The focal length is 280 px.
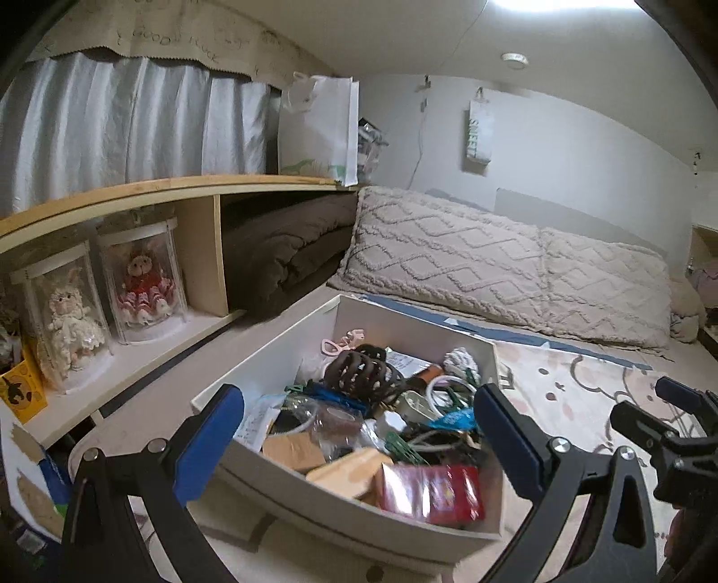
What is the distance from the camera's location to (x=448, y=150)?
3.613 feet

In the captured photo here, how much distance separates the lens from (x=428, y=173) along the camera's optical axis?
46.70 inches

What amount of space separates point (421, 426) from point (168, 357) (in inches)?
16.48

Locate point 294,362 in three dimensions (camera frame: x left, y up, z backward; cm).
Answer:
(8.1, -7.2, -35.3)

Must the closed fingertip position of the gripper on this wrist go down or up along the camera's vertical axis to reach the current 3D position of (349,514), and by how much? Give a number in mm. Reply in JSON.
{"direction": "down", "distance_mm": 107}

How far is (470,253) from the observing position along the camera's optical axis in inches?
30.06

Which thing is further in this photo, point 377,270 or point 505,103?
point 505,103

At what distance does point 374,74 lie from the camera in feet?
3.416

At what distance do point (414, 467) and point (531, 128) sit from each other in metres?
1.423

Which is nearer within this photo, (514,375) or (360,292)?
(514,375)

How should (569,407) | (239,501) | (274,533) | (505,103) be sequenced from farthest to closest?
(505,103) > (569,407) > (239,501) > (274,533)

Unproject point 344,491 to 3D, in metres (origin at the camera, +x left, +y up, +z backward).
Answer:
(0.009, -0.146, -0.186)

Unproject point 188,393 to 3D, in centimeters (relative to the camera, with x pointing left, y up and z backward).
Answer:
(25.9, -13.1, -35.7)

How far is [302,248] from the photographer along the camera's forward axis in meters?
0.609

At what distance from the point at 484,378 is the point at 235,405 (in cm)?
35.1

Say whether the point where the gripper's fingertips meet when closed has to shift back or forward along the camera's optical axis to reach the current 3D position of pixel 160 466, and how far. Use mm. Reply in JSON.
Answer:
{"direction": "back", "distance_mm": 77}

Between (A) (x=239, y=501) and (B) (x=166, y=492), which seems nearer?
(B) (x=166, y=492)

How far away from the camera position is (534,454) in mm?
61

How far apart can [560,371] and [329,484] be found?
0.543 meters

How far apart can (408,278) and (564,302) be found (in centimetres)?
53.1

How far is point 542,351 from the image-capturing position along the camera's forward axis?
1.670ft

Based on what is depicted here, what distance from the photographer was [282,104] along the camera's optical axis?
0.681m

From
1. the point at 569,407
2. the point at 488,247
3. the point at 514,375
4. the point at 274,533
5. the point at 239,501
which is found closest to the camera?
the point at 274,533

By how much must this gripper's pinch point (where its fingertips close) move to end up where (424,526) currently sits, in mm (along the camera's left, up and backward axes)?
(-44, -104, -1)

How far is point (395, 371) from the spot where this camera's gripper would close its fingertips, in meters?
0.166

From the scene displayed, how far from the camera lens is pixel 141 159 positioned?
464 millimetres

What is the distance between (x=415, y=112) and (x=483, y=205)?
0.567 m
